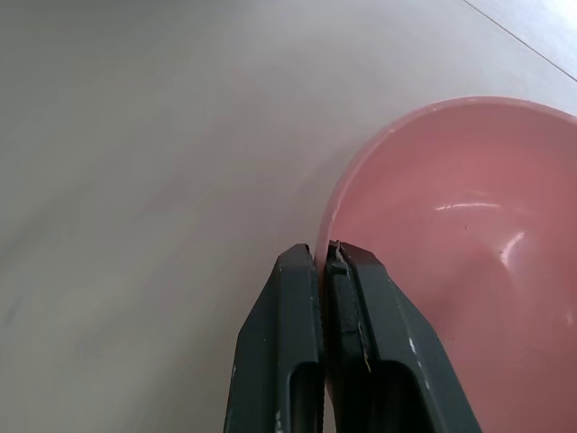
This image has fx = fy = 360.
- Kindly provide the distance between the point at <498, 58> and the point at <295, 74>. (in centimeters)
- Approx. 15.6 centimeters
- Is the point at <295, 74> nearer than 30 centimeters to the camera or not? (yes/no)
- Yes
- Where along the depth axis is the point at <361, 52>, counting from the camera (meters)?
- Approx. 0.203 meters
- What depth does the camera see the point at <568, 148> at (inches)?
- Approx. 4.7 inches
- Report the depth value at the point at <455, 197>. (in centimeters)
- Approx. 13.3 centimeters
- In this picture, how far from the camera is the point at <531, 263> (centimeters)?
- Approx. 13.5 centimeters
